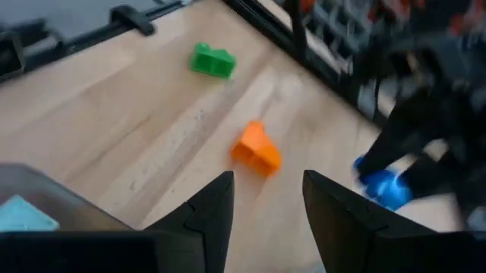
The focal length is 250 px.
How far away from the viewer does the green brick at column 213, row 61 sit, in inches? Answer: 14.5 in or so.
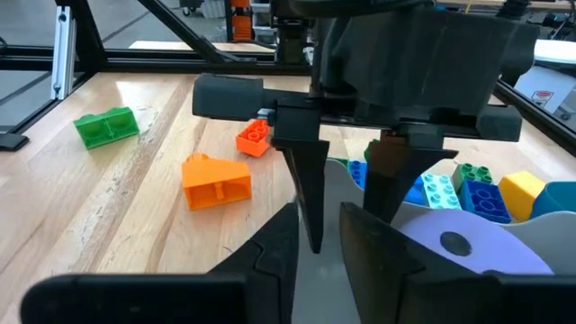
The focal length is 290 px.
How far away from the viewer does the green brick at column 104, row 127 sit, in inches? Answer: 13.9 in or so.
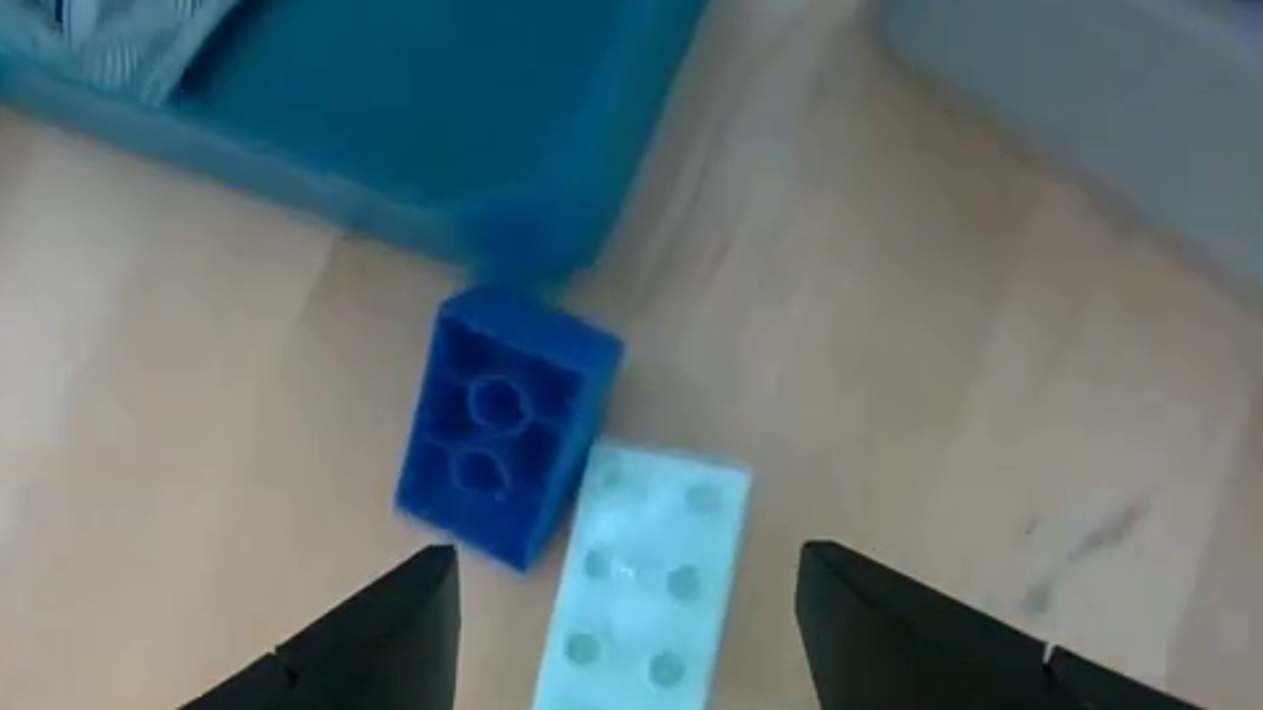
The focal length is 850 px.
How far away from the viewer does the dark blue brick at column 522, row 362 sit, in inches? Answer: 6.3 in or so.
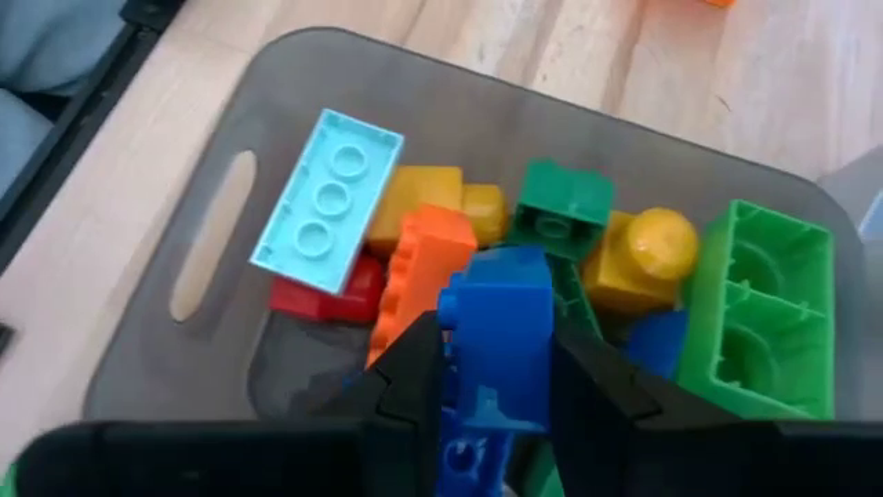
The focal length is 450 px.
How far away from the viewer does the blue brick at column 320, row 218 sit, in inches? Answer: 6.1 in or so.
